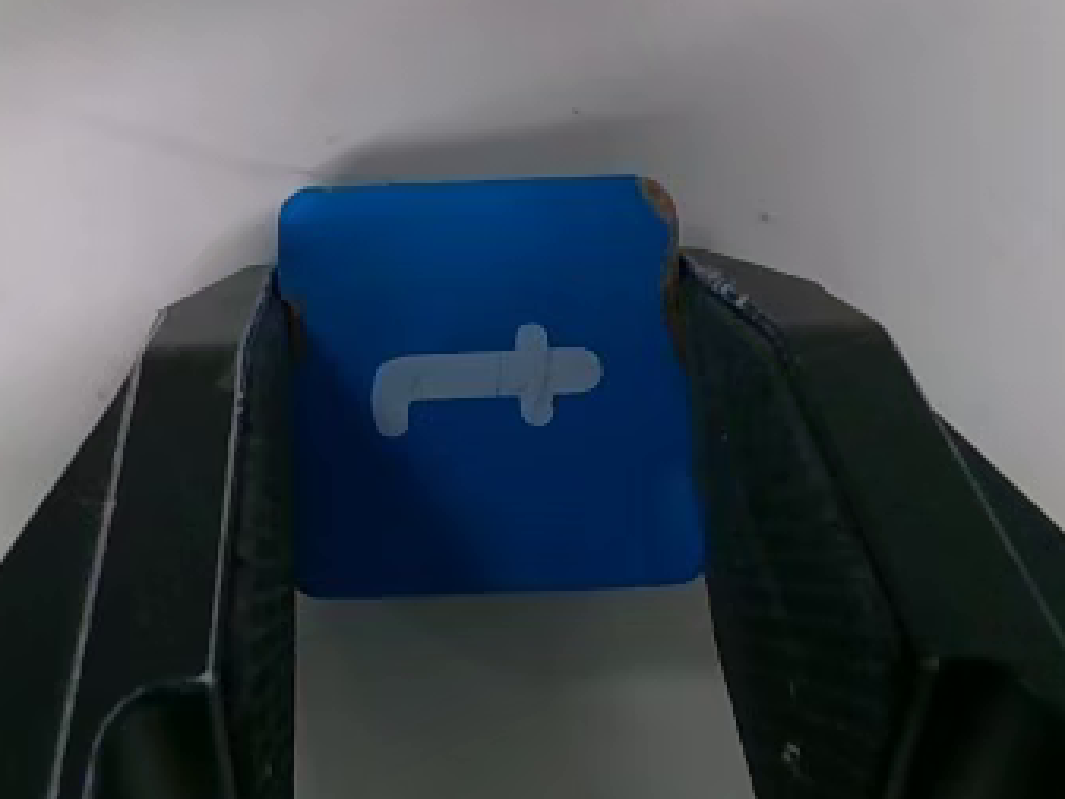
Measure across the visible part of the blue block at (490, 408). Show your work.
Actual span ~ 3.0 cm
Endpoints: (477, 185), (502, 589)
Span in pixels = sqrt((502 - 477)**2 + (589 - 185)**2) = 405 px
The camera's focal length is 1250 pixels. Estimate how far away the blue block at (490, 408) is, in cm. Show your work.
Distance = focal length * actual span / span in pixels = 1250 * 3.0 / 405 = 9.3 cm
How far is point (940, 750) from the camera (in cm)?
6.0
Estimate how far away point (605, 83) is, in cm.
11.7
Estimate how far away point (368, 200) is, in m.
0.10
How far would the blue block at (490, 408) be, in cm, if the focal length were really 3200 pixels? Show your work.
Distance = focal length * actual span / span in pixels = 3200 * 3.0 / 405 = 23.7 cm
